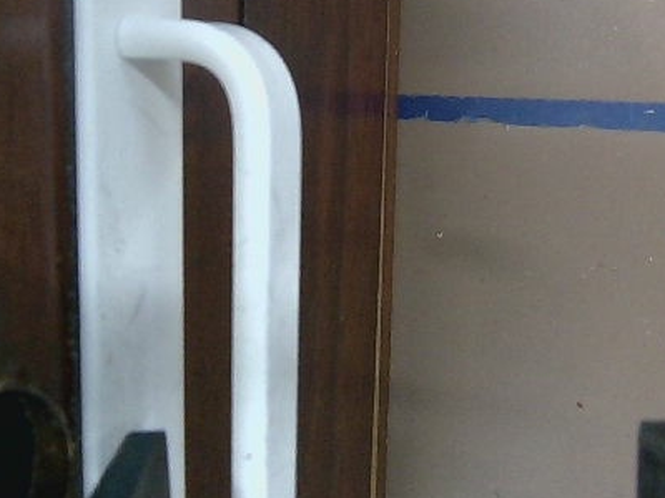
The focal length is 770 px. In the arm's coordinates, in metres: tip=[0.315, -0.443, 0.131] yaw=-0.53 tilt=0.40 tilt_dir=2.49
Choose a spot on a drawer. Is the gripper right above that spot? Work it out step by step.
Drawer: pixel (306, 14)
Spot straight below the gripper: (519, 301)
Error right in the picture ~ -0.042 m
Error up in the picture ~ 0.097 m
Picture right, in the arm's axes = (cos(yaw), sin(yaw)) = (cos(-0.53), sin(-0.53)) = (0.863, -0.506)
Picture up, in the arm's axes = (-sin(yaw), cos(yaw)) = (0.506, 0.863)
Move = error right * picture right + error up * picture up = -0.042 * (0.863, -0.506) + 0.097 * (0.506, 0.863) = (0.013, 0.105) m
Target = tip + move = (0.315, -0.443) + (0.013, 0.105) = (0.328, -0.338) m
Length of the move = sqrt(0.013**2 + 0.105**2) = 0.106 m
Lined up (within 0.02 m)? 0.106 >= 0.02, so no
